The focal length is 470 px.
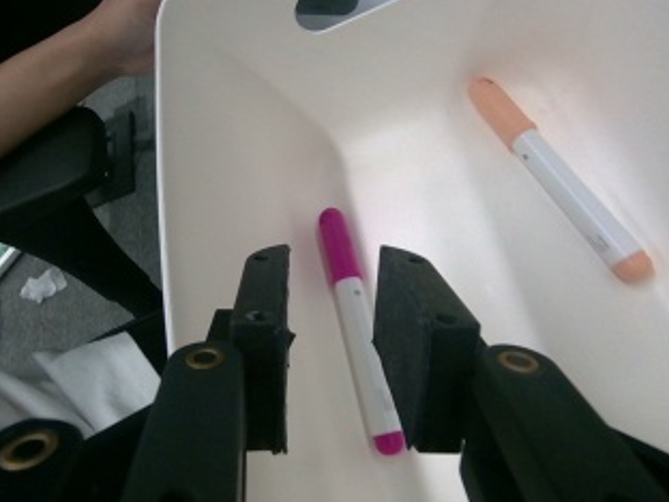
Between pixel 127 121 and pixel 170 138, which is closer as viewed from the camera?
pixel 170 138

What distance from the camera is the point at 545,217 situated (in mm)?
249

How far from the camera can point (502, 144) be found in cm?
26.6

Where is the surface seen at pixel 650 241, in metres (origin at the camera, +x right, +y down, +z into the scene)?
(0.144, -0.004, 0.228)

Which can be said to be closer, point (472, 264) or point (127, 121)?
point (472, 264)

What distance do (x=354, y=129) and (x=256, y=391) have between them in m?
0.237

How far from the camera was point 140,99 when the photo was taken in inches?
55.88

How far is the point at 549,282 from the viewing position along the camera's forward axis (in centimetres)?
23.9

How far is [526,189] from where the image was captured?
25.5 cm

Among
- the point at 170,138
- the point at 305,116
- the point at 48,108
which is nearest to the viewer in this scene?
the point at 170,138

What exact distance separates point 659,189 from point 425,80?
12.6 centimetres

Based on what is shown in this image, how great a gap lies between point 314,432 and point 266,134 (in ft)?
0.498

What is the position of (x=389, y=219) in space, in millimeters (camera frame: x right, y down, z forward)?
(31, -18, 273)

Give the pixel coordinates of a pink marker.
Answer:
(354,322)

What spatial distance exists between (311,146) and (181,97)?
0.119m

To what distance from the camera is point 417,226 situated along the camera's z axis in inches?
10.57

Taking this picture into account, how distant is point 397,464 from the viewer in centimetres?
22.8

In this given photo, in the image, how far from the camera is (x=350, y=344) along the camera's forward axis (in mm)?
244
